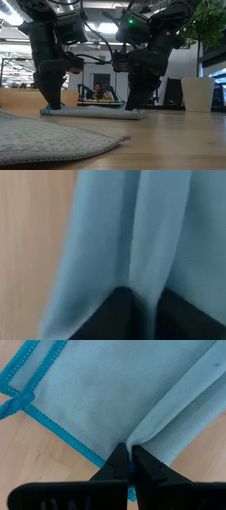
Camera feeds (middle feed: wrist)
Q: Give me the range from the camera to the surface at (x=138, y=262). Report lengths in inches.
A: 4.1 inches or so.
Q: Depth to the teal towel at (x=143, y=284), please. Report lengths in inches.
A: 4.0 inches, roughly.
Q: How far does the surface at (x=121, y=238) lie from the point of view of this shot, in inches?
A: Estimated at 4.3 inches.
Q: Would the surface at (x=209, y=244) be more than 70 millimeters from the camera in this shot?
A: Yes.
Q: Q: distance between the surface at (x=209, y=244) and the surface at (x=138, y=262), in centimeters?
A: 2.5 centimeters
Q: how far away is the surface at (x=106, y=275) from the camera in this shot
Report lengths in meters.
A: It's 0.111 meters away.
